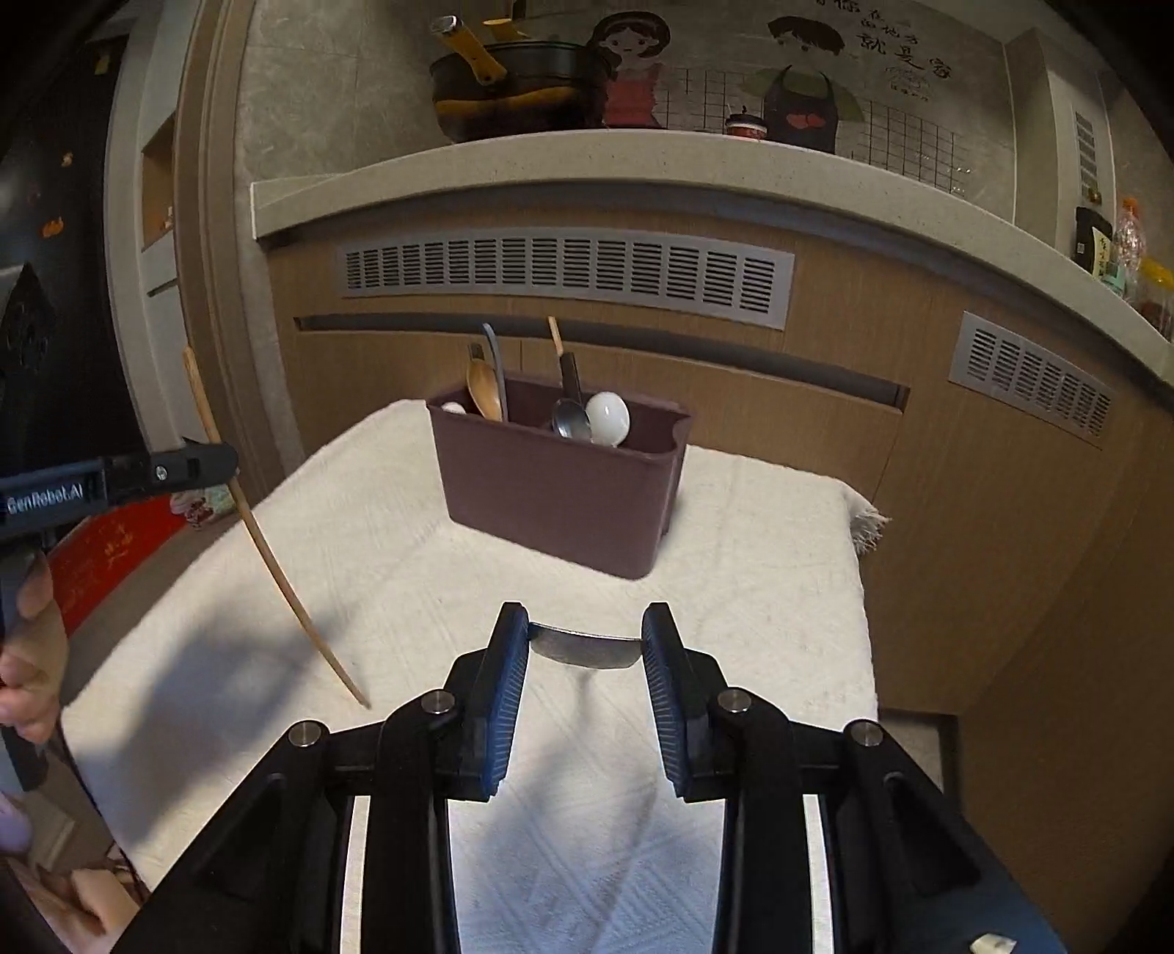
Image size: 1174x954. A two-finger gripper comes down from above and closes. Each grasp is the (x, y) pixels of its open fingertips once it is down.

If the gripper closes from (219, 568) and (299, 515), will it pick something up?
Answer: Yes

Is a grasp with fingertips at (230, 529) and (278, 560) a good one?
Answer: Yes

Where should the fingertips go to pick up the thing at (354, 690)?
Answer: [[236, 566], [291, 520]]

